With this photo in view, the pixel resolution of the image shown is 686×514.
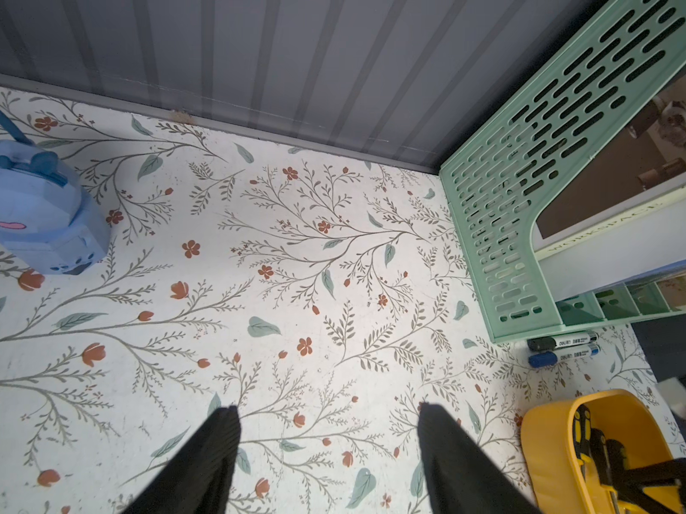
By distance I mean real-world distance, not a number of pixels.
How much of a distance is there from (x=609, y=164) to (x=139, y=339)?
0.43 m

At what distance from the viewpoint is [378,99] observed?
36.5 cm

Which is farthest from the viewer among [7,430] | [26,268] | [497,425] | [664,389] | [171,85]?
[664,389]

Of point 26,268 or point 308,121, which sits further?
point 308,121

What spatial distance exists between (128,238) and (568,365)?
0.56 m

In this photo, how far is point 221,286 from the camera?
0.869 ft

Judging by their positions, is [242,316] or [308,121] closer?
[242,316]

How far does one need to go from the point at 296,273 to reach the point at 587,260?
309 mm

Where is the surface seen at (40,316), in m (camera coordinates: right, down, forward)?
(-0.227, 0.042, 0.200)

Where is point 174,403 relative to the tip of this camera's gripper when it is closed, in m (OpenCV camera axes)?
(-0.127, 0.057, 0.122)

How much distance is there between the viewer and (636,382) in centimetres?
47.4

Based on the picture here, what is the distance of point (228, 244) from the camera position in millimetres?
282

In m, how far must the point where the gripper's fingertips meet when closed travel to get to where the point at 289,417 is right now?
0.18

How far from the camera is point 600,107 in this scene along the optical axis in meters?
0.28

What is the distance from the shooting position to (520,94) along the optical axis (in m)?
0.35

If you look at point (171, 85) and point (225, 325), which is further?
point (171, 85)

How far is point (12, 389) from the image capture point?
0.593 ft

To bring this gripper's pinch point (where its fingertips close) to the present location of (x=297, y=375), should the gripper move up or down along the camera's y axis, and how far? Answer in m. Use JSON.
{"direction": "down", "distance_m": 0.053}

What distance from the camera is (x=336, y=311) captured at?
30.7cm

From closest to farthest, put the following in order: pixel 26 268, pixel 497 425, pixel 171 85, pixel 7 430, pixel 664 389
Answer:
pixel 7 430 → pixel 26 268 → pixel 171 85 → pixel 497 425 → pixel 664 389

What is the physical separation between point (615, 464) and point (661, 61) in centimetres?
39.9

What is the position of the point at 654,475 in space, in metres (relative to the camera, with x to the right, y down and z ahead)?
(0.318, 0.211, 0.318)

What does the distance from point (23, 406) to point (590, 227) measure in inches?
19.07

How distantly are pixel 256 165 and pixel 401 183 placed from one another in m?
0.21

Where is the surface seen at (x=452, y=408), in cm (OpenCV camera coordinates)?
(11.7, 15.5, 32.1)

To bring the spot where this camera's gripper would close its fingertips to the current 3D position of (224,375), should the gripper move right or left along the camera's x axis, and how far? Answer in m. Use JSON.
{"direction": "left", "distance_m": 0.095}

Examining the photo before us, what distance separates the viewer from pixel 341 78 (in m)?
0.33
